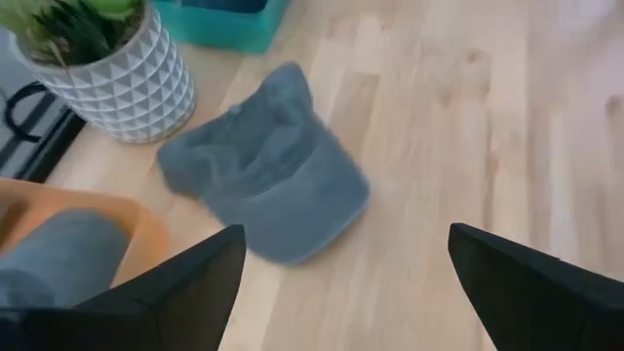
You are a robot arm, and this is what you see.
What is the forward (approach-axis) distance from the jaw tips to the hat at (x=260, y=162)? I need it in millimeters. 194
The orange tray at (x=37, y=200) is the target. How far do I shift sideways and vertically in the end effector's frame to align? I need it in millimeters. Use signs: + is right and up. [-304, -79]
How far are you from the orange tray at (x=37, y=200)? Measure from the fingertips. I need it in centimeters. 37.4
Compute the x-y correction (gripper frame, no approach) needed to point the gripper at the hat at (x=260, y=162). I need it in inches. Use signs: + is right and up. [-2.5, -1.3]
